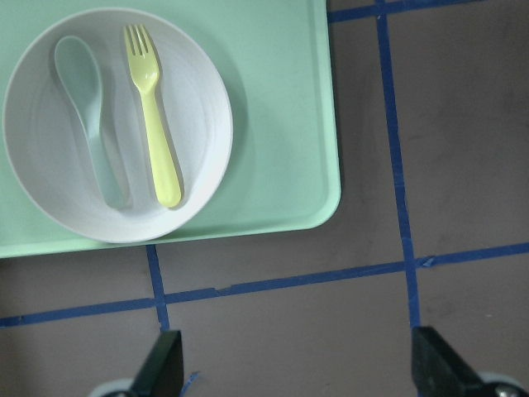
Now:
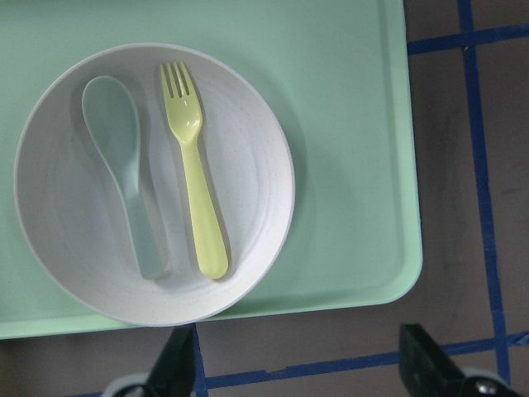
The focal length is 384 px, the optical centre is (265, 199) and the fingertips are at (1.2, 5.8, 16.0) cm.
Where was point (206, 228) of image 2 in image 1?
[162, 165]
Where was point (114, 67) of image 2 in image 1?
[84, 28]
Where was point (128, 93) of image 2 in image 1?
[89, 50]
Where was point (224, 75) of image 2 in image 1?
[176, 36]
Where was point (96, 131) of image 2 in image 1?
[67, 82]
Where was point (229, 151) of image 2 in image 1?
[182, 101]
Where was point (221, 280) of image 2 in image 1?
[175, 208]
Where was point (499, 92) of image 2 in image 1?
[406, 54]
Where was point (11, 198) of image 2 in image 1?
[0, 140]
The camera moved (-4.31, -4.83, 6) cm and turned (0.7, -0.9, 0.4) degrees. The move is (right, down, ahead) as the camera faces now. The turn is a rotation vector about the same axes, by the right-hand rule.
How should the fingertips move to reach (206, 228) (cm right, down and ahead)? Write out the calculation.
Match in image 1: (162, 165)
Lens distortion: small
Corrected for the turn = (162, 165) rotated by (-0.7, 0.9, -0.4) degrees = (168, 171)
Disparity in y = 171 − 228 = -57 px
Pixels from centre = 171 − 199 = -28 px
Depth = (focal length × move down − pixels from centre × move ahead) / disparity = (384 × (-4.83) − (-28) × 6) / (-57) = (-1854.72 − (-168)) / (-57) = -1686.72 / (-57) = 29.6 cm
Right of the camera = (x − centre x) × depth / focal length = (206 − 265) × 29.6 / 384 = -4.5 cm
Down from the camera = (y − centre y) × depth / focal length = (228 − 199) × 29.6 / 384 = 2.2 cm
From the fingertips = (right, down, depth) − fingertips = (-4.5, 2.2, 29.6) − (1.2, 5.8, 16.0) = (-5.7, -3.6, 13.6) cm
If I closed now, would that point be between the fingertips? no
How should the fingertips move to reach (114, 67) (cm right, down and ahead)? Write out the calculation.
Match in image 1: (84, 28)
Lens distortion: small
Corrected for the turn = (84, 28) rotated by (-0.7, 0.9, -0.4) degrees = (91, 36)
Disparity in y = 36 − 67 = -31 px
Pixels from centre = 36 − 199 = -163 px
Depth = (focal length × move down − pixels from centre × move ahead) / disparity = (384 × (-4.83) − (-163) × 6) / (-31) = (-1854.72 − (-978)) / (-31) = -876.72 / (-31) = 28.3 cm
Right of the camera = (x − centre x) × depth / focal length = (114 − 265) × 28.3 / 384 = -11.1 cm
Down from the camera = (y − centre y) × depth / focal length = (67 − 199) × 28.3 / 384 = -9.7 cm
From the fingertips = (right, down, depth) − fingertips = (-11.1, -9.7, 28.3) − (1.2, 5.8, 16.0) = (-12.3, -15.5, 12.3) cm
If I closed now, would that point be between the fingertips? no
